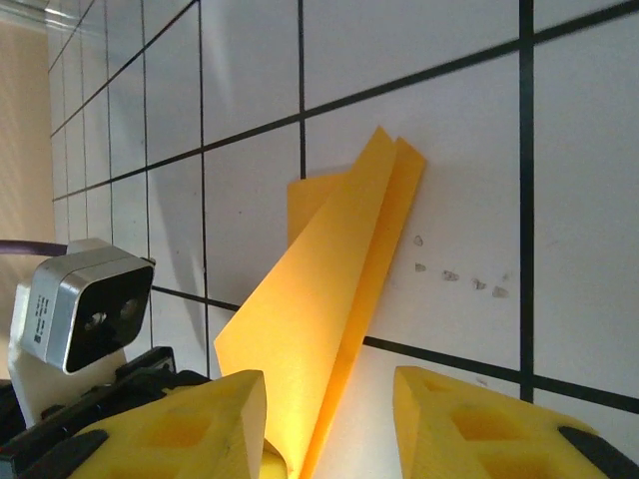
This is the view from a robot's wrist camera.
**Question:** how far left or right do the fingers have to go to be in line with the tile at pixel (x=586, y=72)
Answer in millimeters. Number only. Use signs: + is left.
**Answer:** -69

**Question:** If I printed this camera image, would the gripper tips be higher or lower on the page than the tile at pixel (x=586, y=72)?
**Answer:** lower

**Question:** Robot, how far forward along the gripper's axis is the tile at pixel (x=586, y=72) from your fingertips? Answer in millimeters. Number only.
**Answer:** 46

